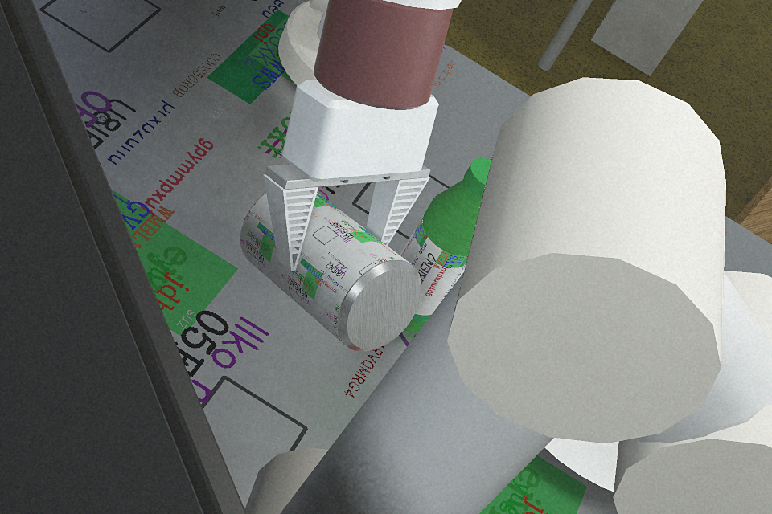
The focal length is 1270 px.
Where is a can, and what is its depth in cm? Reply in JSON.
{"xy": [338, 275], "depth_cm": 78.2}
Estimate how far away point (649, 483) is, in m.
0.576
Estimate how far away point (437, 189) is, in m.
1.177
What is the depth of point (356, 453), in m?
0.598
